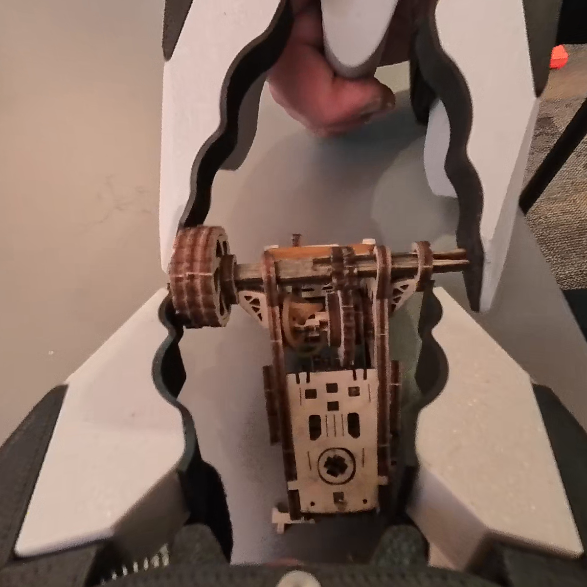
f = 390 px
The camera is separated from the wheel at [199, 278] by 4 inches.
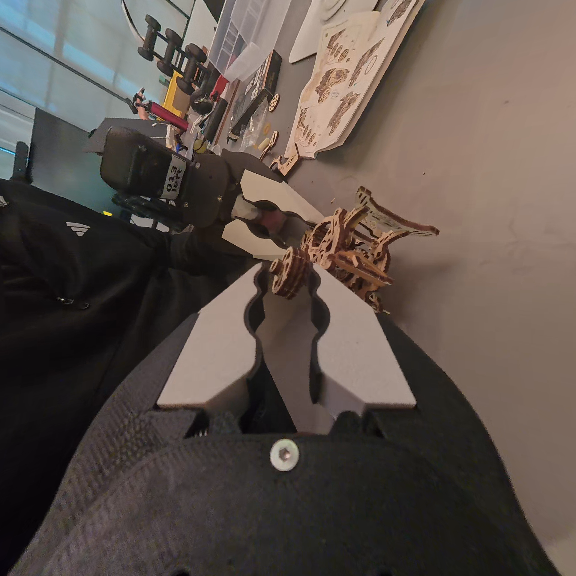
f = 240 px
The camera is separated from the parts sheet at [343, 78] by 12 inches.
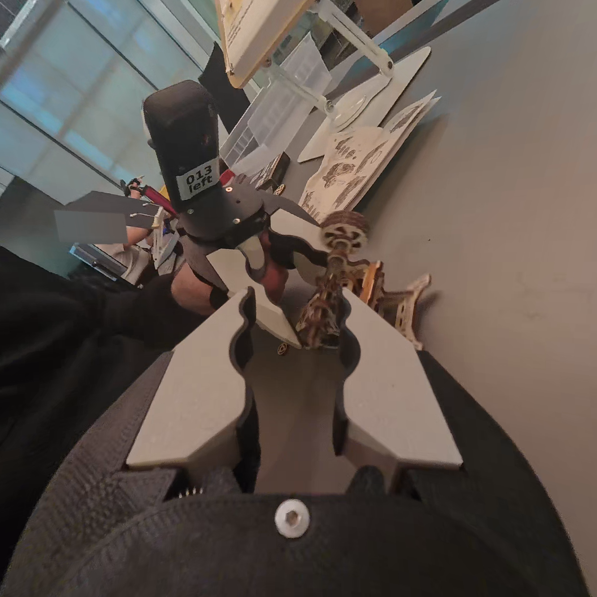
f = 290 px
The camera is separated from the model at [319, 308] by 7 inches.
